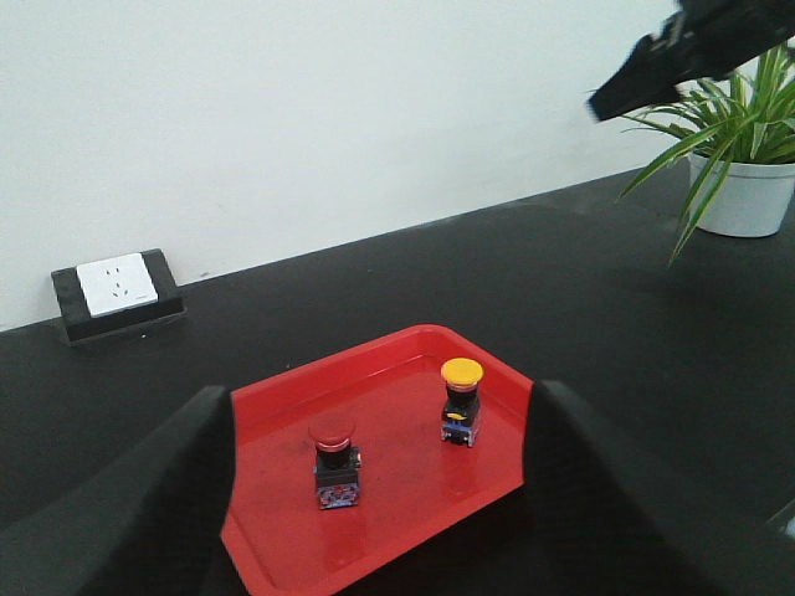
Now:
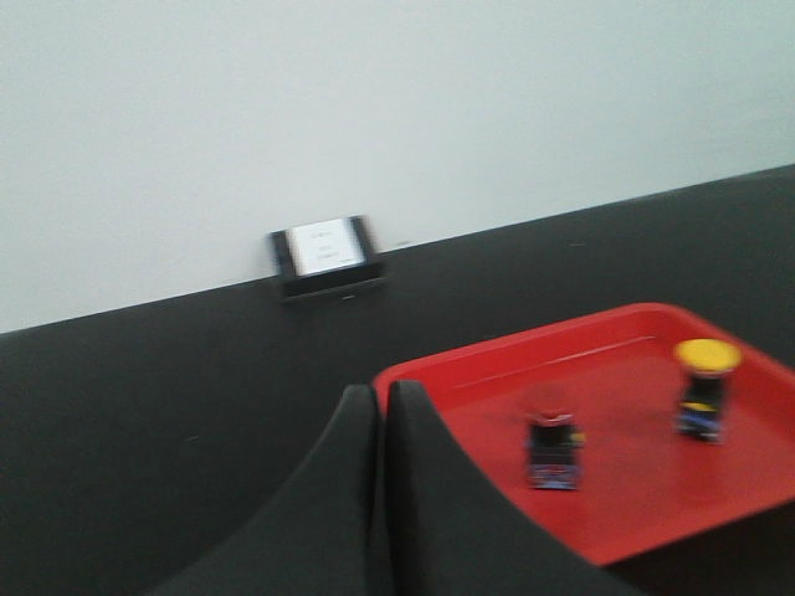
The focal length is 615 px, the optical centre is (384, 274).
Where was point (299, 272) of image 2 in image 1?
[88, 312]
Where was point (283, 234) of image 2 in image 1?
[68, 272]
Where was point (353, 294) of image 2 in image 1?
[149, 332]
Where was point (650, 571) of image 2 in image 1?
[416, 567]
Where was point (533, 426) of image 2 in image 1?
[321, 452]
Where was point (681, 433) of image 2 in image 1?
[444, 440]
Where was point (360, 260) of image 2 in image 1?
[154, 296]
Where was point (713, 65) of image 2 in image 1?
[475, 110]
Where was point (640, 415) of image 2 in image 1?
[414, 427]
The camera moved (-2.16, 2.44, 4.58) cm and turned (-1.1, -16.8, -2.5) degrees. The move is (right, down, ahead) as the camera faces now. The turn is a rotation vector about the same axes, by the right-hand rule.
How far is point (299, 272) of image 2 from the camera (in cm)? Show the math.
Same point in image 1: (88, 312)
Lens distortion: small
With the camera's turn undone = (88, 312) rotated by (1.1, 16.8, 2.5) degrees = (287, 289)
Parallax in y = 289 - 272 = 17 px
Pixels from centre = 289 - 274 = 15 px
Depth = (focal length * move down - pixels from centre * move ahead) / parallax = (615 * 2.44 - 15 * 4.58) / 17 = (1500.6 - 68.7) / 17 = 1431.9 / 17 = 84.2 cm
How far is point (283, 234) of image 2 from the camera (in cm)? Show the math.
Same point in image 1: (68, 272)
Lens distortion: small
With the camera's turn undone = (68, 272) rotated by (1.1, 16.8, 2.5) degrees = (272, 252)
Parallax in y = 252 - 234 = 18 px
Pixels from centre = 252 - 274 = -22 px
Depth = (focal length * move down - pixels from centre * move ahead) / parallax = (615 * 2.44 - (-22) * 4.58) / 18 = (1500.6 - (-100.76)) / 18 = 1601.36 / 18 = 89.0 cm
